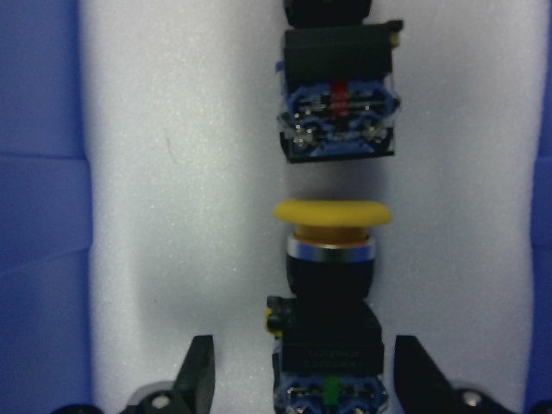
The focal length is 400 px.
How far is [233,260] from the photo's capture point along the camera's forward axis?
155 millimetres

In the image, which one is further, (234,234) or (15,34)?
(234,234)

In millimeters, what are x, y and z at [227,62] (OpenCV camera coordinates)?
(-19, -54, 149)

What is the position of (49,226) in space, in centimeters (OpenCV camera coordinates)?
(-7.2, 0.6, 12.6)

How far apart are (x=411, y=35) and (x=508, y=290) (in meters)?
0.104

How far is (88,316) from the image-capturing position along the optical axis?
0.154 m

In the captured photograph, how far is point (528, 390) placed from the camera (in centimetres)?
15.8

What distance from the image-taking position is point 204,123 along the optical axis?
15.0 centimetres

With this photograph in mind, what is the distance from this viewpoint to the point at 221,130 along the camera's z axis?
0.494 ft

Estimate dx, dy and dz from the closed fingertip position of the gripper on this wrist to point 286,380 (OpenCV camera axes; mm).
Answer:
(-10, -2, -31)

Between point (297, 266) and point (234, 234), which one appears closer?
point (297, 266)

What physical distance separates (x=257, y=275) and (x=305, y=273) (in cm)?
3.1

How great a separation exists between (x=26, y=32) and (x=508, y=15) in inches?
6.43

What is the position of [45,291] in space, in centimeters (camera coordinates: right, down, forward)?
(-7.3, 2.6, 12.6)

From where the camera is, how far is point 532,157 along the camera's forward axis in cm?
15.1

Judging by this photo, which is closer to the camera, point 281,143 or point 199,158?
point 281,143

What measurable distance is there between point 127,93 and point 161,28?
0.027 m

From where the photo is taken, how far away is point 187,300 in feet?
0.512

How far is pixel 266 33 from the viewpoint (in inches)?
5.82

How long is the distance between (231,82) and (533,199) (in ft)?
0.402

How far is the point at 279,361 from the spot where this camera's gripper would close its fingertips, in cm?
2.7

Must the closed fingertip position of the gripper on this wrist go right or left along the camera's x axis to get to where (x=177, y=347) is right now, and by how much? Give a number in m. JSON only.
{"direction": "left", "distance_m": 0.052}

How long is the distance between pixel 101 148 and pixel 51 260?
0.046 meters

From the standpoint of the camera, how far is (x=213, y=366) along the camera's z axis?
0.501ft
